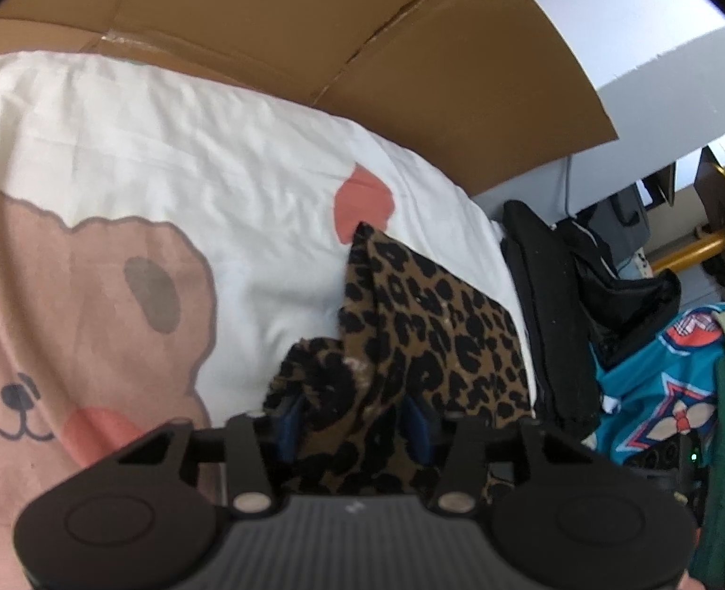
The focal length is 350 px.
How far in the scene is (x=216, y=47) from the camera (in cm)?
21.8

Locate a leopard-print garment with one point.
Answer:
[429, 324]

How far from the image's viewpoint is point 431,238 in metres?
0.296

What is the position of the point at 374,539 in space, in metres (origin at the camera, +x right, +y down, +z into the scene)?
(0.002, 0.040, 0.047)

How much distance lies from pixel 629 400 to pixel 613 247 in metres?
0.480

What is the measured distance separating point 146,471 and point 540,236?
1.620 feet

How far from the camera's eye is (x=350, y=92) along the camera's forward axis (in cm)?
27.7

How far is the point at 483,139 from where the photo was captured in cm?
32.0

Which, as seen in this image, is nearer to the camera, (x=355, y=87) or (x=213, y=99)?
(x=213, y=99)

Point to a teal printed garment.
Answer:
[655,400]

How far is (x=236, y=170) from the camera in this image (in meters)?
0.192

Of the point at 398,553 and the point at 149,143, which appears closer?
the point at 398,553

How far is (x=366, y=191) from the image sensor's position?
0.262 metres

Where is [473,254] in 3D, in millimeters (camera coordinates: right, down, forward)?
(109, -41, 328)

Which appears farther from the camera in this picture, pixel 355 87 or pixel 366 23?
pixel 355 87

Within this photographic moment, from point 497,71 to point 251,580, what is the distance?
1.095 feet

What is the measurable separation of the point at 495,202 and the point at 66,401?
1.597 feet

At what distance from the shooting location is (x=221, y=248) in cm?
16.5

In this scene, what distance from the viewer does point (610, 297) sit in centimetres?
48.3
